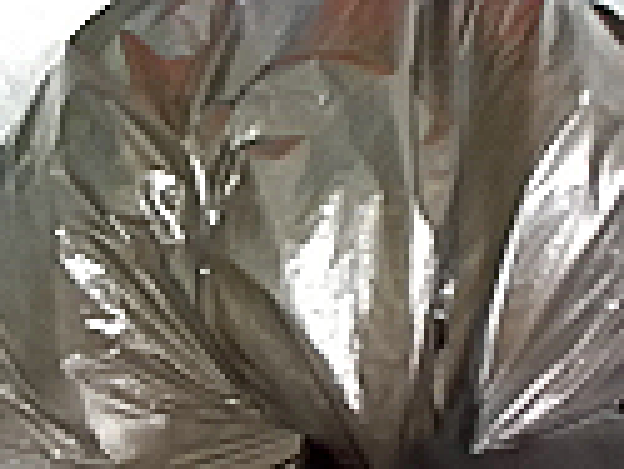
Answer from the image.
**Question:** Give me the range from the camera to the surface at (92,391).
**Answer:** 0.130 m

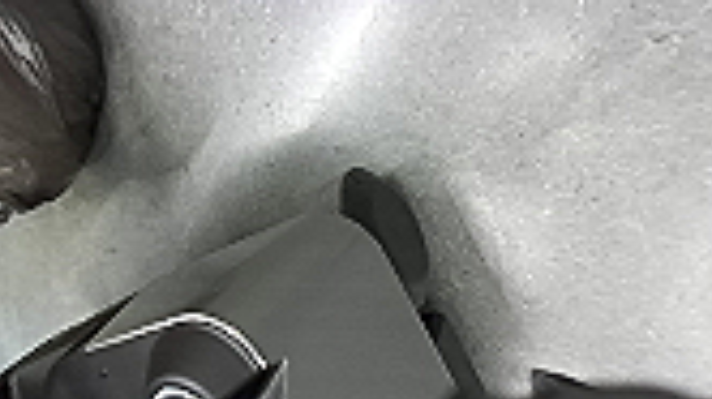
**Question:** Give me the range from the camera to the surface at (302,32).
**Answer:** 0.419 m

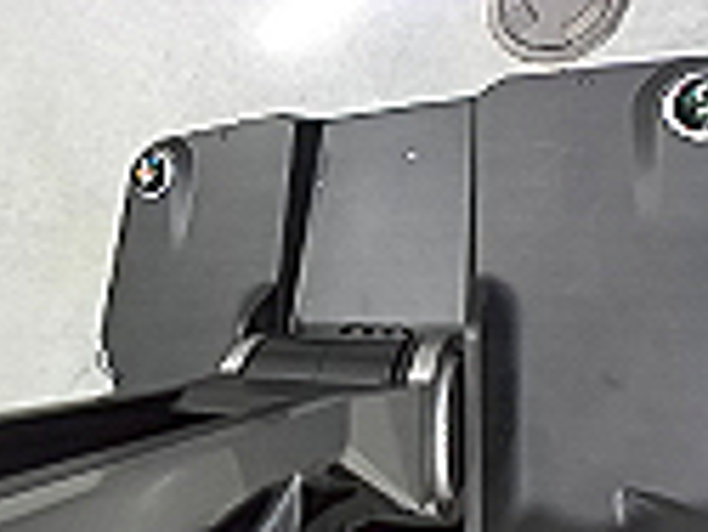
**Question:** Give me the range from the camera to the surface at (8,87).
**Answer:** 1.052 m

